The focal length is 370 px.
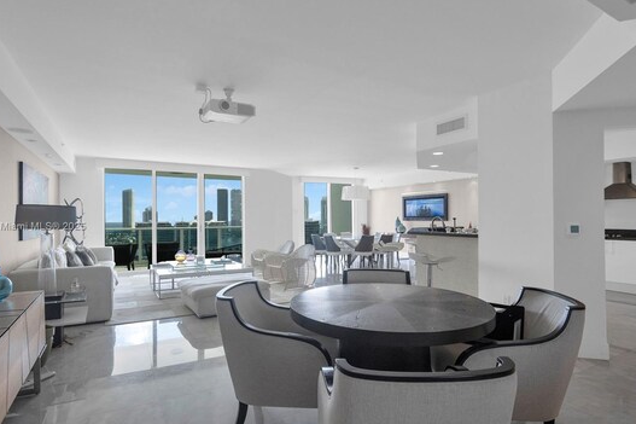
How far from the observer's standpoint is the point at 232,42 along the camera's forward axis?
108 inches

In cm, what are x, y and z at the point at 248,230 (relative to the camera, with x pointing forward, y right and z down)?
(969, -184, 49)

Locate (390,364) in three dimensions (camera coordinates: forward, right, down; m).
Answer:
(1.95, 0.39, 0.82)

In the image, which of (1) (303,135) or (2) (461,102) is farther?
(1) (303,135)

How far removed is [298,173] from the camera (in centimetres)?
1046

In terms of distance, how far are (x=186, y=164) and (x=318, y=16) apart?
7062 mm

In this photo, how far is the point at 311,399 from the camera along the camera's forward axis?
1.87 metres

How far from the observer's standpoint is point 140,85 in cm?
358

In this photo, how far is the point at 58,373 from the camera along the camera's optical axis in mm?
2850

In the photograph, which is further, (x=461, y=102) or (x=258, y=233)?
(x=258, y=233)

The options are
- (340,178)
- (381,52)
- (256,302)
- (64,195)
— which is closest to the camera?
(256,302)

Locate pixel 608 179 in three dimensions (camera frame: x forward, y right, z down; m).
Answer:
(6.31, 4.95, -0.55)

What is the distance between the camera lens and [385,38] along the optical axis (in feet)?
8.75

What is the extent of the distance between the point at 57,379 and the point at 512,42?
4208 millimetres

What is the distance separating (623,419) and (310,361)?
1943 mm

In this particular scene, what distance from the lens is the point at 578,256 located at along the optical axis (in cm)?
317

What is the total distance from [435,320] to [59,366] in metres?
3.05

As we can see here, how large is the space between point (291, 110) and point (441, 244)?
2.81m

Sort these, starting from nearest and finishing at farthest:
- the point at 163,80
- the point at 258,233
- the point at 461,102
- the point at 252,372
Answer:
the point at 252,372, the point at 163,80, the point at 461,102, the point at 258,233

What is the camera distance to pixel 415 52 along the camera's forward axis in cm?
291

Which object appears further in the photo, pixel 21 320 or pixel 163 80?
pixel 163 80

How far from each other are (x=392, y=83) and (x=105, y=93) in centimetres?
290

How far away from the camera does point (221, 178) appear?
950cm
